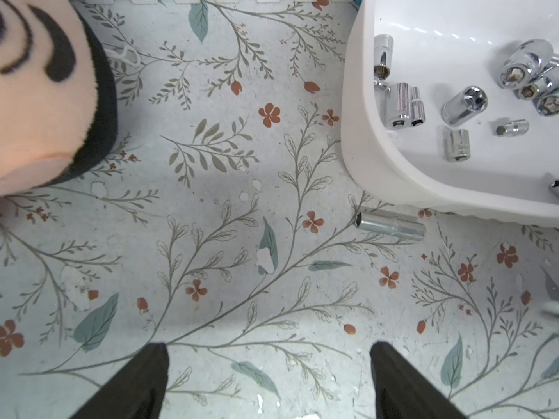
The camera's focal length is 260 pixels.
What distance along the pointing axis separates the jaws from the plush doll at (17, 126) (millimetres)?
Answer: About 38 mm, forward only.
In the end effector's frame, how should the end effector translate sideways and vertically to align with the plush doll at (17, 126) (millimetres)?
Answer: Shift 96 mm to the left and 69 mm up.
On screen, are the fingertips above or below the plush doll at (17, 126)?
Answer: In the image, the fingertips are below the plush doll at (17, 126).
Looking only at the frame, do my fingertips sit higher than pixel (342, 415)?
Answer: Yes.
